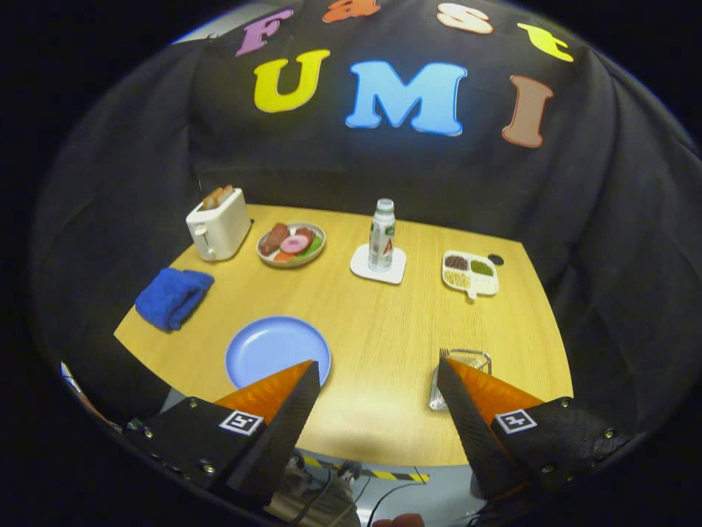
The blue plate @ (270, 348): less than 22 centimetres from camera? Reply YES or NO. Answer: NO.
Could you estimate how far the spot at pixel (217, 259) is from the camera in cm? No need to be exact. Say it as you would aloud. Answer: Sixty-five centimetres.
How far is the spot at pixel (284, 126) from me, looking through this camera in cm? No need to be exact. Say it as you would aloud. Answer: Sixty-nine centimetres.
does the camera sit more than 37 centimetres from the spot at pixel (469, 220)
Reply YES or NO. Answer: YES.
I'd like the distance from the camera to the spot at pixel (581, 262). In cm, please. No need to be exact. Say it as you would aloud. Answer: Fifty-three centimetres.
From this vantage point, how far off is the spot at pixel (564, 242) in cm? No need to be exact. Say it as you would aloud. Answer: Fifty-eight centimetres.
Please report the distance between the lens and the spot at pixel (392, 261). In cm, please. No need to be exact. Say it as you would aloud. Answer: Sixty centimetres.
